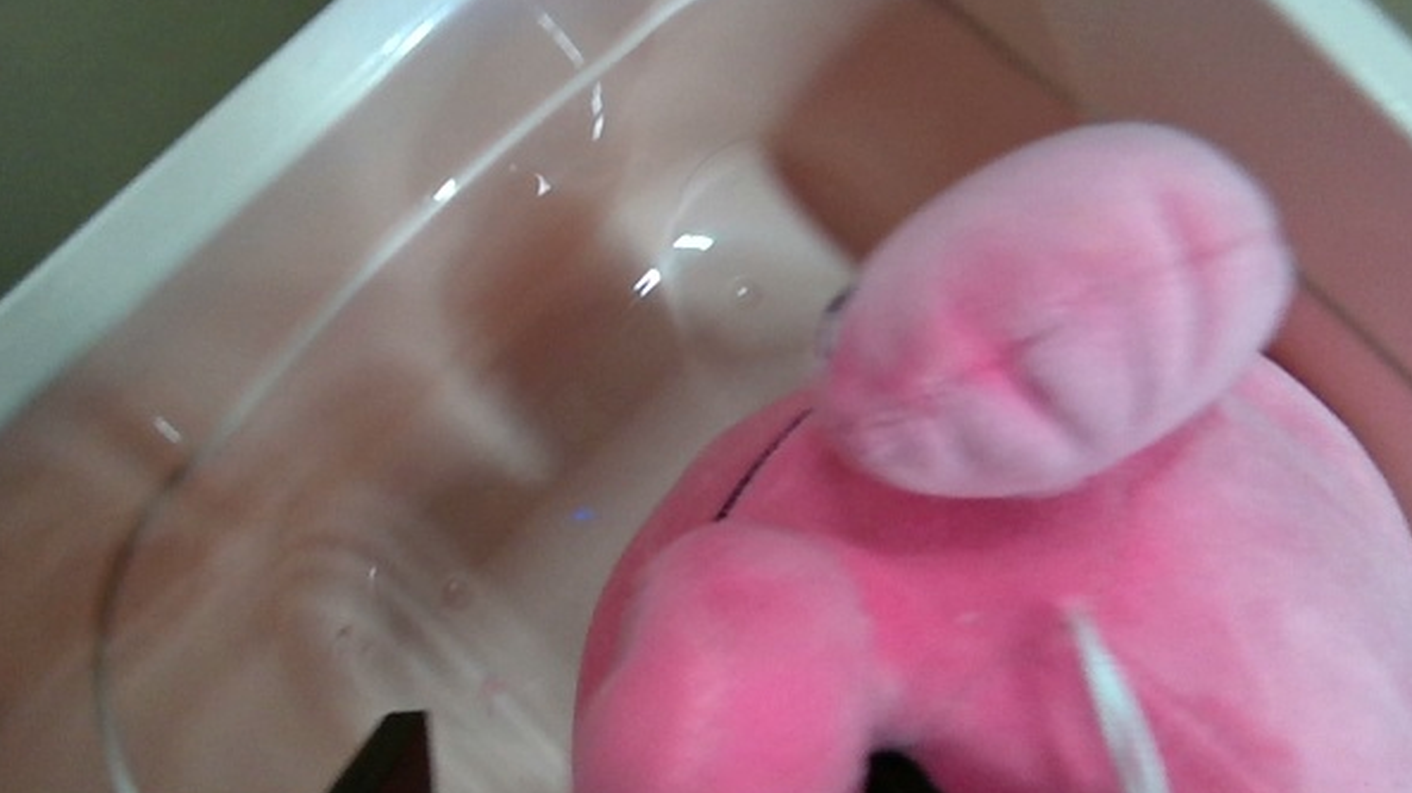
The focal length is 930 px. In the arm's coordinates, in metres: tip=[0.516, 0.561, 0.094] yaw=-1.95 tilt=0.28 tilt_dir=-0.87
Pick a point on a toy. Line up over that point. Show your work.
Toy: pixel (1048, 470)
Going straight down, the gripper lands at: (642, 744)
Gap right in the picture: about 0.053 m
Gap up in the picture: about 0.046 m
Picture right, in the arm's axes = (cos(yaw), sin(yaw)) = (cos(-1.95), sin(-1.95)) = (-0.370, -0.929)
Picture up, in the arm's axes = (-sin(yaw), cos(yaw)) = (0.929, -0.370)
Move = gap right * picture right + gap up * picture up = 0.053 * (-0.370, -0.929) + 0.046 * (0.929, -0.370) = (0.023, -0.066) m
Target = tip + move = (0.516, 0.561) + (0.023, -0.066) = (0.539, 0.495) m
Distance to move = sqrt(0.023^2 + (-0.066)^2) = 0.070 m
Lined up to begin with (within 0.02 m)? 0.070 >= 0.02, so no
